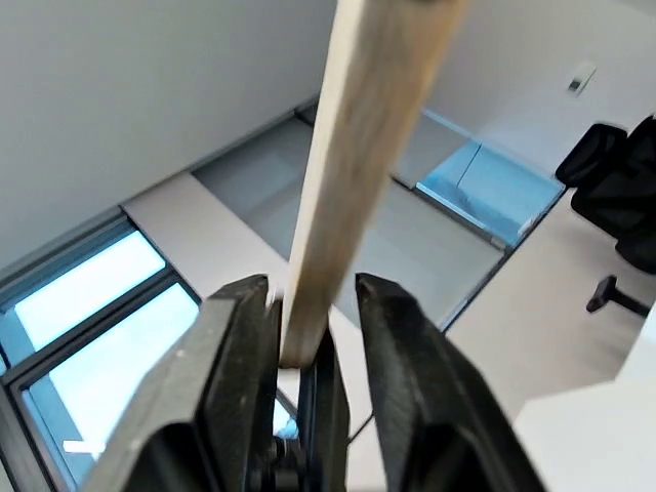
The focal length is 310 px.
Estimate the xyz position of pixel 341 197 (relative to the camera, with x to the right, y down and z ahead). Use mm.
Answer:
(4, -14, 66)

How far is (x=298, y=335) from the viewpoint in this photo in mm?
101

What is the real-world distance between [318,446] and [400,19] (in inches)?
4.52

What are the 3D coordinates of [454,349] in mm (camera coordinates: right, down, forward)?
(28, 18, 65)

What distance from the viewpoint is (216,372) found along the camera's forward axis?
0.192ft

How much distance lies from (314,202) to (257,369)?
0.045 m

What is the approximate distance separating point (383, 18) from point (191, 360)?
0.067m

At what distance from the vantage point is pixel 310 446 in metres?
0.109

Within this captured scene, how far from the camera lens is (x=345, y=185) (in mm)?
65

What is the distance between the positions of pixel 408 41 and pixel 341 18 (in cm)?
1.6

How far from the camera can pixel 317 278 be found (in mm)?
81

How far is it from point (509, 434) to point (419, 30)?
6.6 centimetres

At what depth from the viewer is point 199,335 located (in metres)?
0.065

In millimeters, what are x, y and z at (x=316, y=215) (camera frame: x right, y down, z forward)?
(-1, -11, 68)

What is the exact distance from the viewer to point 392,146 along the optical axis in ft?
0.197

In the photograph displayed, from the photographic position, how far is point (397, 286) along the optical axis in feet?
0.279

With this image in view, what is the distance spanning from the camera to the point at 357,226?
0.233 feet
